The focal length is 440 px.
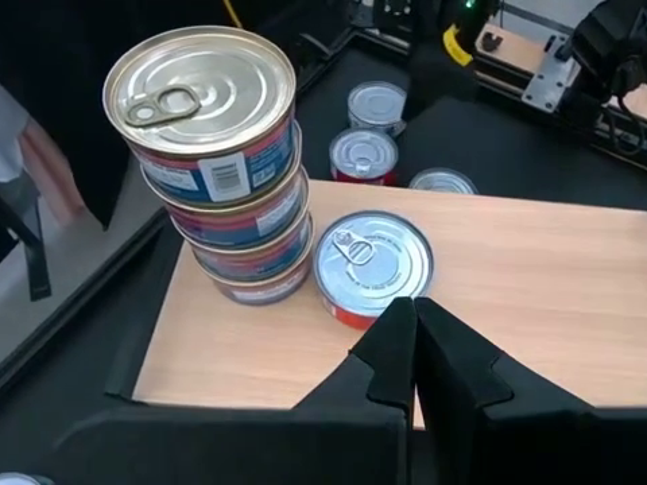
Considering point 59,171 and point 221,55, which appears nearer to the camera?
point 221,55

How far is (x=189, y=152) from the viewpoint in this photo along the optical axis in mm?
191

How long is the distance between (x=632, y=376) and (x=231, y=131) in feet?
1.024

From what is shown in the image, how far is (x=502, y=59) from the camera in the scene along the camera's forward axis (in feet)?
2.212

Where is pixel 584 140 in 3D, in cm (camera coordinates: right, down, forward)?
(37.4, -14.7, 59.1)

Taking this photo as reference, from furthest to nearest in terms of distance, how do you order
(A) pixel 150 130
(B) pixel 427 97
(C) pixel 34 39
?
1. (C) pixel 34 39
2. (B) pixel 427 97
3. (A) pixel 150 130

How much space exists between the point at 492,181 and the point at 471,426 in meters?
0.551

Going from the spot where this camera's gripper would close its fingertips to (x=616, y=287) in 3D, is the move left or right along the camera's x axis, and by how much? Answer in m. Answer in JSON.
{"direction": "right", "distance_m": 0.211}

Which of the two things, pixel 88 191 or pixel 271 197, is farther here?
pixel 88 191

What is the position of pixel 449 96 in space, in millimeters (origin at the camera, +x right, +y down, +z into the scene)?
(114, -132, 385)

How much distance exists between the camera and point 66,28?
1.227 metres

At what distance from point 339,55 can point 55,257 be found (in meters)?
1.254

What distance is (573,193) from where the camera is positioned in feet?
1.796

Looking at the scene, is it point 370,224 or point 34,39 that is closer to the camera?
point 370,224

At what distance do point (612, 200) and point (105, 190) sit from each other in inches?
55.24

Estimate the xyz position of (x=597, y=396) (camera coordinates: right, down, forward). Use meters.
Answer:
(0.191, 0.107, 0.283)

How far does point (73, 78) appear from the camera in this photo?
50.04 inches

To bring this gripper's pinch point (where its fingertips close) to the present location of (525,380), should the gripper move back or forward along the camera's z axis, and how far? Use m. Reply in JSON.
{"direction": "back", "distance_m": 0.045}

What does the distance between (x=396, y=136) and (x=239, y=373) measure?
41.0cm

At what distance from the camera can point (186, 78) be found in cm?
21.7

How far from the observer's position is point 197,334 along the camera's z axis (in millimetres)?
318

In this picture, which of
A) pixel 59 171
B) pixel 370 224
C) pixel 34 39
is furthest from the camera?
pixel 59 171

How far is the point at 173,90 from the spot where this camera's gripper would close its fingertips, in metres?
0.166

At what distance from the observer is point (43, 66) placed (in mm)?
1161

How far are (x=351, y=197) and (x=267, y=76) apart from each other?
17.3cm

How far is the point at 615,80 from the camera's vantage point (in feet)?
1.710

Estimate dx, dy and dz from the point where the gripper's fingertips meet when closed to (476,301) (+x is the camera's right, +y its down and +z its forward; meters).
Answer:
(0.096, 0.025, 0.215)
